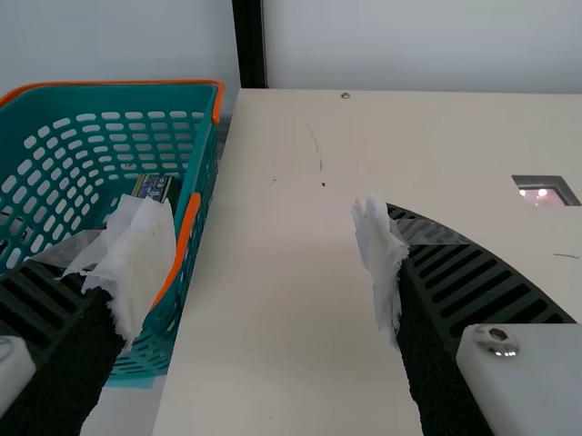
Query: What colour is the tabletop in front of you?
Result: Pale cream or off-white
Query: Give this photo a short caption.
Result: Gripper beside a basket and table
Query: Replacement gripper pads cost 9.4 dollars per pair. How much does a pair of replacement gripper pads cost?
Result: 9.4 dollars
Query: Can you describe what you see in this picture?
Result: Two black ribbed gripper fingers with torn whitish material on their tips are over a pale tabletop, with a plastic basket holding a small dark item on the left.
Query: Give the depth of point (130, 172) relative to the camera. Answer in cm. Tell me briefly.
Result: Seen from the camera, point (130, 172) lies at a depth of 58.9 centimetres.
